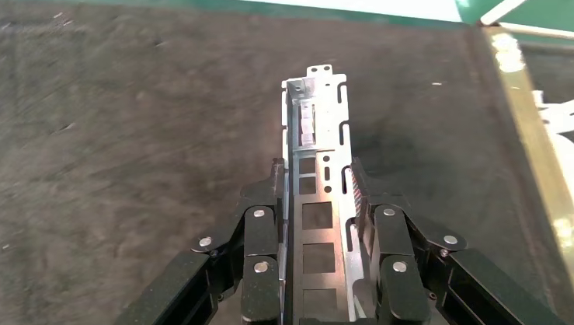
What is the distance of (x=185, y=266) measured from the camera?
0.313 ft

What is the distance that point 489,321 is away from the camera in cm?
8.5

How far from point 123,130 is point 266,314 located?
0.152 meters

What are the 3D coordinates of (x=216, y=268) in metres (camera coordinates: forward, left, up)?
(0.103, 0.022, -0.032)

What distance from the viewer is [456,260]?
9.4cm

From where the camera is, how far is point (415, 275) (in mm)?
89

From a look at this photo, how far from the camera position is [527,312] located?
0.077m

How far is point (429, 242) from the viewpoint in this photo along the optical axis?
103 millimetres

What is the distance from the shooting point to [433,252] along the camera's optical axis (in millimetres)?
103

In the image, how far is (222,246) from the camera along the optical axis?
4.15 inches

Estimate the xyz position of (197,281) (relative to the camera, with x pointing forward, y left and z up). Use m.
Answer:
(0.094, 0.025, -0.033)

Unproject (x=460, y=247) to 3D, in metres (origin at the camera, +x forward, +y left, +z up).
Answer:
(0.099, -0.052, -0.026)

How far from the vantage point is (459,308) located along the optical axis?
9.6 centimetres
